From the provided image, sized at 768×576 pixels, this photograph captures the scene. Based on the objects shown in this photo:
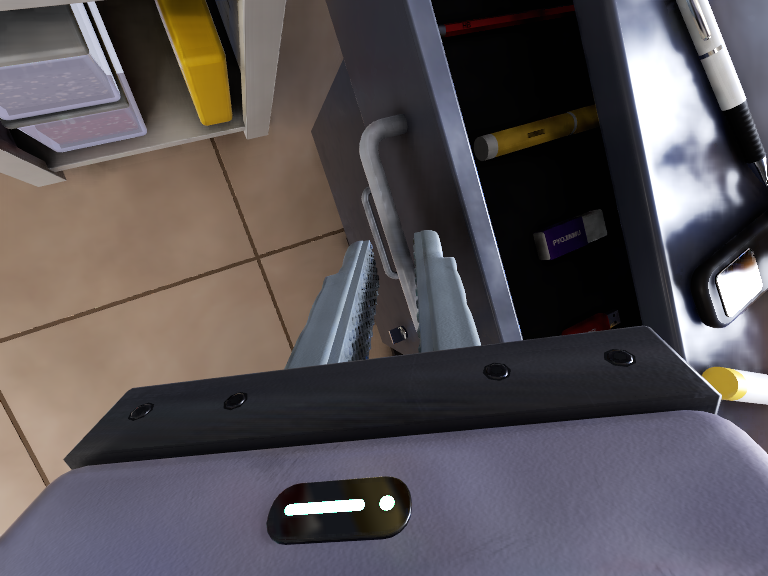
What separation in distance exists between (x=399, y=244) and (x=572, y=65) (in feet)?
0.728

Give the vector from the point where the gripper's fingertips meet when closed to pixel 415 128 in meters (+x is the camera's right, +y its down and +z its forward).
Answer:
(0.010, -0.067, 0.007)

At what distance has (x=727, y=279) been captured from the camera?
197mm

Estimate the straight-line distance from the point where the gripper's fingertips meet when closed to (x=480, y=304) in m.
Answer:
0.051

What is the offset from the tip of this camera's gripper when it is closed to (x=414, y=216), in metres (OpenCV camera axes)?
(0.013, -0.029, 0.044)

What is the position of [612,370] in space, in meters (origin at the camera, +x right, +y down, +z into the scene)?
(0.038, 0.014, 0.062)

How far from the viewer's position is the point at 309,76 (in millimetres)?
761

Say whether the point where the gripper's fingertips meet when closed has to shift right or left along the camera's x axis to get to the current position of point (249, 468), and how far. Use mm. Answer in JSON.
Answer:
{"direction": "left", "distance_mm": 27}

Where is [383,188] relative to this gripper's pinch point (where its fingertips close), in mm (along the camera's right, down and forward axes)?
(-6, -37, 10)

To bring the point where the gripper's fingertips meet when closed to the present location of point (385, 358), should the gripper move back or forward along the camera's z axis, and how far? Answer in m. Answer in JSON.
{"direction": "back", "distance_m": 0.108}

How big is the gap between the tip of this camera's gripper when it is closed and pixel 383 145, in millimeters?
89

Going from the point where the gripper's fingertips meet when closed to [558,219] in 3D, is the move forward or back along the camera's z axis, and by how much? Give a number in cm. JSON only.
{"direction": "forward", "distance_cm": 10.8}

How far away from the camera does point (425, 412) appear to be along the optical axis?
62 mm

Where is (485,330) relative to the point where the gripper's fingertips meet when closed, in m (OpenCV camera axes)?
(0.048, 0.037, 0.015)

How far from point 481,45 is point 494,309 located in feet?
0.642

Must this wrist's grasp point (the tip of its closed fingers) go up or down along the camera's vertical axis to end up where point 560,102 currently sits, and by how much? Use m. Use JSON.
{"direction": "up", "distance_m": 0.128}

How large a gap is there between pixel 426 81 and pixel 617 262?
241 mm

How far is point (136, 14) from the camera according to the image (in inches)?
22.29

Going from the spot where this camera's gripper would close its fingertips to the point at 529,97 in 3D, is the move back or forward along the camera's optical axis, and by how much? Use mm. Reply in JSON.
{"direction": "forward", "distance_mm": 93}

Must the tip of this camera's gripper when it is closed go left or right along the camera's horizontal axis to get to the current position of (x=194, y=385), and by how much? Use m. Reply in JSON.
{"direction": "left", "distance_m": 0.047}
